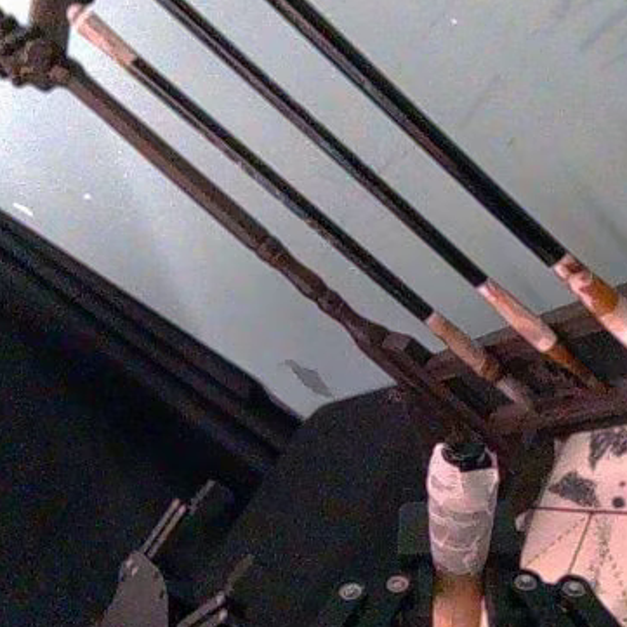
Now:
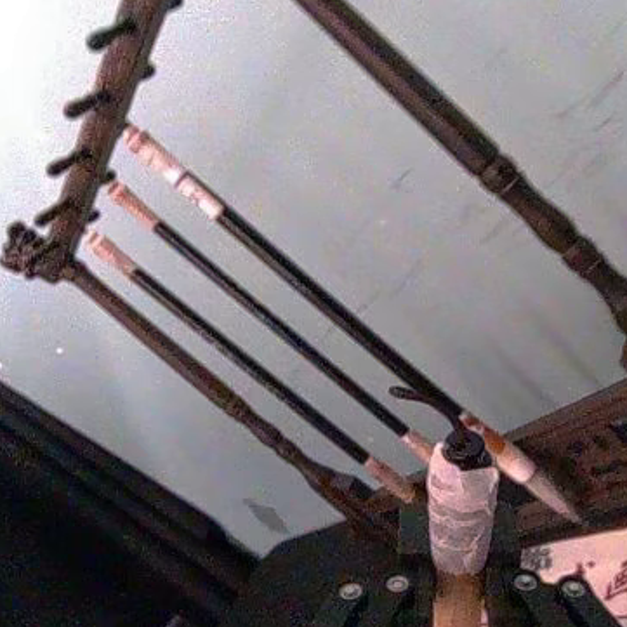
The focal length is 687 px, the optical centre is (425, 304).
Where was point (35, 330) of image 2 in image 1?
[59, 173]
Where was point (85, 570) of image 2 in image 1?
[129, 424]
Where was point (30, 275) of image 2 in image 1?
[18, 82]
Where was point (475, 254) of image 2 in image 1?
[571, 64]
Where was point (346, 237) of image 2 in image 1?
[405, 44]
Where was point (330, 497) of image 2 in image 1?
[380, 359]
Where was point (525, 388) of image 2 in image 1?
[614, 242]
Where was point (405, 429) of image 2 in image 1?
[483, 278]
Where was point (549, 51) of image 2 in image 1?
out of view
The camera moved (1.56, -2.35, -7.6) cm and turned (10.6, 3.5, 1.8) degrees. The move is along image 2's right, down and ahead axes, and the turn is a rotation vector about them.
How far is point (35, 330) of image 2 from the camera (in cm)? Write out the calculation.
Same point in image 1: (59, 173)
Lens distortion: small
With the camera's turn undone = (59, 173) rotated by (-10.6, -3.5, -1.8) degrees = (8, 312)
Parallax in x = 8 − 35 = -27 px
Pixels from centre = 8 − 425 = -417 px
Depth = (focal length × move right − pixels from centre × move ahead) / parallax = (687 × 1.56 − (-417) × (-7.6)) / (-27) = (1071.72 − 3169.2) / (-27) = -2097.48 / (-27) = 77.7 cm
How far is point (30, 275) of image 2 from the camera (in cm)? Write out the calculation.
Same point in image 1: (18, 82)
Lens distortion: small
With the camera's turn undone = (18, 82) rotated by (-10.6, -3.5, -1.8) degrees = (-28, 223)
Parallax in x = -28 − 30 = -58 px
Pixels from centre = -28 − 425 = -453 px
Depth = (focal length × move right − pixels from centre × move ahead) / parallax = (687 × 1.56 − (-453) × (-7.6)) / (-58) = (1071.72 − 3442.8) / (-58) = -2371.08 / (-58) = 40.9 cm
